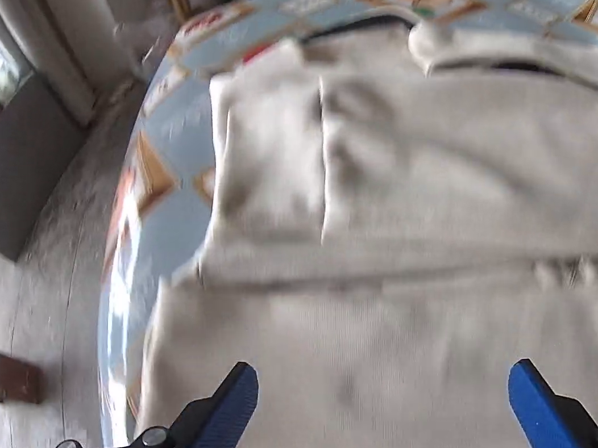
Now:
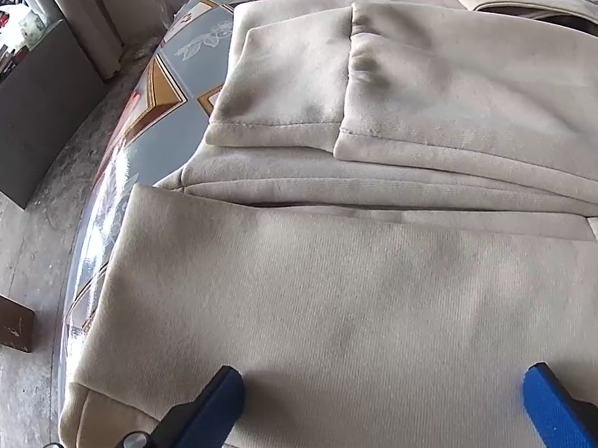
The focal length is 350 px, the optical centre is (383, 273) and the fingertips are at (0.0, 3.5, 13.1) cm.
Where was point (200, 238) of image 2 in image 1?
[223, 323]
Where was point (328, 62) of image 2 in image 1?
[305, 150]
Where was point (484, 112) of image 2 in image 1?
[442, 185]
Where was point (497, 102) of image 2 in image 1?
[454, 172]
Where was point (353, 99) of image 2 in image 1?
[332, 188]
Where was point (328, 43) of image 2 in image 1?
[302, 128]
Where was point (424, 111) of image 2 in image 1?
[392, 193]
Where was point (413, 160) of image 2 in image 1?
[386, 238]
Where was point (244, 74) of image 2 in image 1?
[234, 166]
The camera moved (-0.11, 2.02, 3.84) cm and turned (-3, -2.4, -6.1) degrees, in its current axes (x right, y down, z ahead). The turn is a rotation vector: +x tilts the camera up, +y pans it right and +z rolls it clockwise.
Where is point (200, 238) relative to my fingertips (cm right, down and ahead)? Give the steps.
Same point in image 1: (223, 323)
Lens distortion: too large to triangulate
Estimated depth ≈ 12.1 cm
Right of the camera ≈ -7.1 cm
Down from the camera ≈ -1.4 cm
From the fingertips = (right, down, depth) − fingertips = (-7.1, -1.4, 12.1) − (0.0, 3.5, 13.1) = (-7.1, -4.9, -1.0) cm
Between the fingers? no
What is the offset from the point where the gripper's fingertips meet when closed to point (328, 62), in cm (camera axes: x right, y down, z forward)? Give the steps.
Same point in image 1: (305, 150)
Lens distortion: too large to triangulate
Estimated depth ≈ 15.1 cm
Right of the camera ≈ -2.8 cm
Down from the camera ≈ -10.6 cm
From the fingertips = (right, down, depth) − fingertips = (-2.8, -10.6, 15.1) − (0.0, 3.5, 13.1) = (-2.8, -14.1, 2.0) cm
Between the fingers? no
